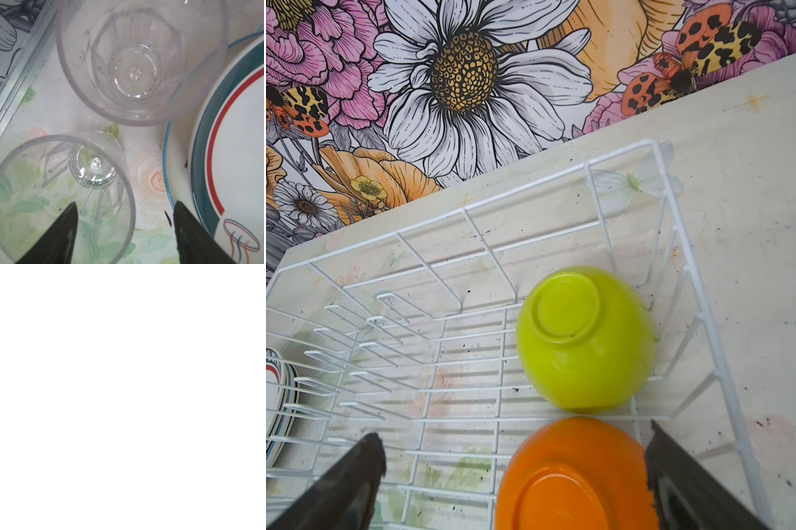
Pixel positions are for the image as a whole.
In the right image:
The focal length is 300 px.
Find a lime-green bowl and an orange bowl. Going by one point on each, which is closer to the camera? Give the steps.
Lime-green bowl: pixel (586, 337), depth: about 19.6 cm
Orange bowl: pixel (577, 477), depth: about 15.9 cm
Depths: 15.9 < 19.6
Closer: orange bowl
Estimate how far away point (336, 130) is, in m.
0.479
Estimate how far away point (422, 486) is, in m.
0.284
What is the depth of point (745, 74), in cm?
34.9
